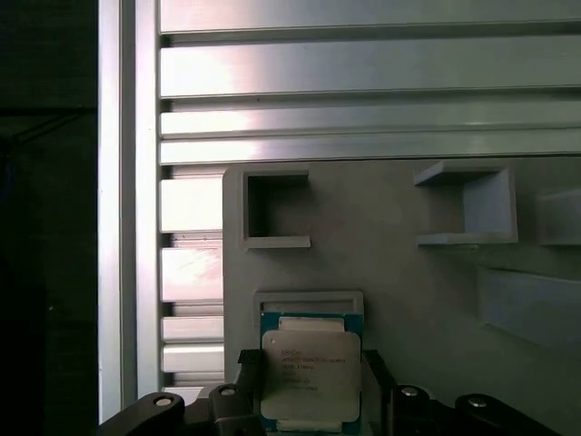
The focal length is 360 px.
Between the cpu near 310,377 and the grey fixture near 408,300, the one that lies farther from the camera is the grey fixture.
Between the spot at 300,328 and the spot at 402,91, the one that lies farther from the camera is the spot at 402,91.
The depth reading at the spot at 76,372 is 1.035 meters.
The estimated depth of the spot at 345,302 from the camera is 0.188 meters.
